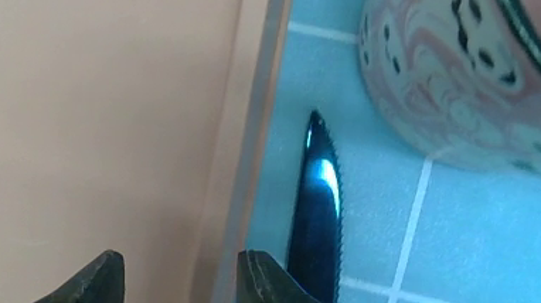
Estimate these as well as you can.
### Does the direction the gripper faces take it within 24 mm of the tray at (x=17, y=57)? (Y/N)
N

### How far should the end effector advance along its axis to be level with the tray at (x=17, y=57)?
It's 7.4 cm.

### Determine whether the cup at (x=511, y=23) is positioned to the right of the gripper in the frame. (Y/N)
Y

